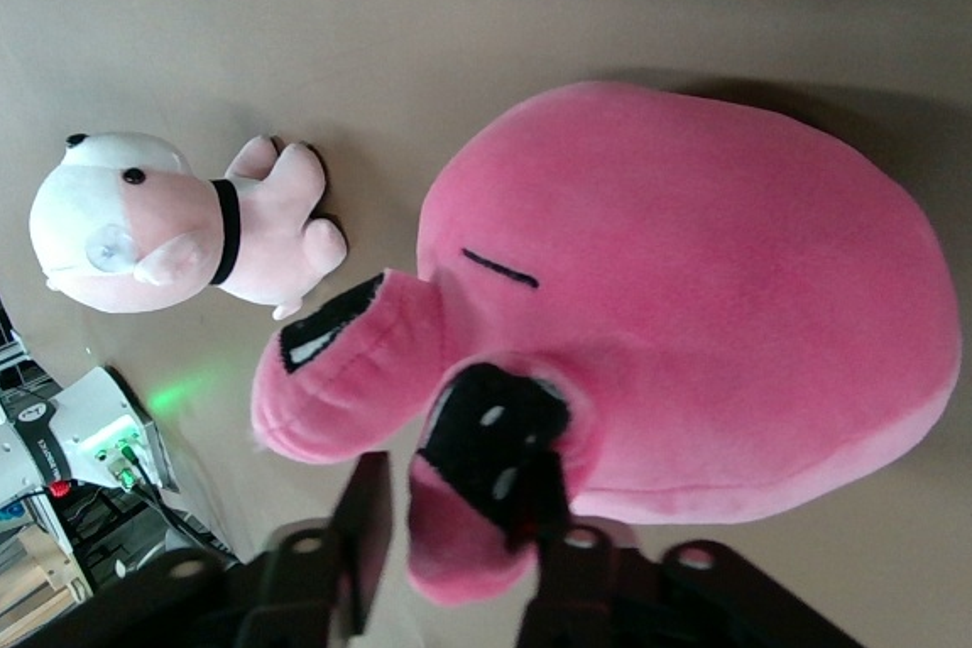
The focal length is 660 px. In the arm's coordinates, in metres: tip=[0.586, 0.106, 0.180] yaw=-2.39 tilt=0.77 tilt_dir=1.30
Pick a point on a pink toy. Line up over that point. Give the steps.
Pink toy: pixel (678, 291)
Where the gripper would land: (458, 486)
Gap right in the picture ≈ 0.028 m
Gap up in the picture ≈ 0.041 m
Picture right, in the arm's axes = (cos(yaw), sin(yaw)) = (cos(-2.39), sin(-2.39)) = (-0.731, -0.683)
Picture up, in the arm's axes = (-sin(yaw), cos(yaw)) = (0.683, -0.731)
Move = gap right × picture right + gap up × picture up = 0.028 × (-0.731, -0.683) + 0.041 × (0.683, -0.731) = (0.008, -0.049) m
Goal = tip + move = (0.586, 0.106) + (0.008, -0.049) = (0.594, 0.057) m
Length of the move = √(0.008² + (-0.049)²) = 0.050 m
Lined up before moving (within 0.02 m)? 0.050 ≥ 0.02, so no
